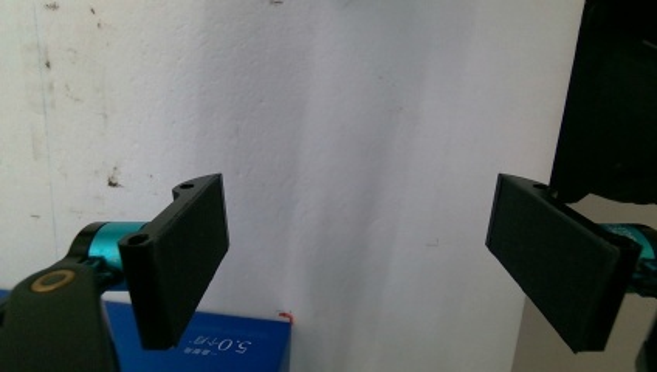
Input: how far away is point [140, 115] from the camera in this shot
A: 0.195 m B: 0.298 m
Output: A: 0.195 m
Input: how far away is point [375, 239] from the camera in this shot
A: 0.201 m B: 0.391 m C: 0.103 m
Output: A: 0.201 m
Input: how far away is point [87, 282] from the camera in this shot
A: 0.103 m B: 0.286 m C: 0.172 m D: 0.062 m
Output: D: 0.062 m
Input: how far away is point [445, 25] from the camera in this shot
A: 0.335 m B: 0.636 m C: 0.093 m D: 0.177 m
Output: D: 0.177 m
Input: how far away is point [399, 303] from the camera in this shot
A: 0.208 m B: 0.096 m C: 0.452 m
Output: A: 0.208 m
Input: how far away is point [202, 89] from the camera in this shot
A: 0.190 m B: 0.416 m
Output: A: 0.190 m
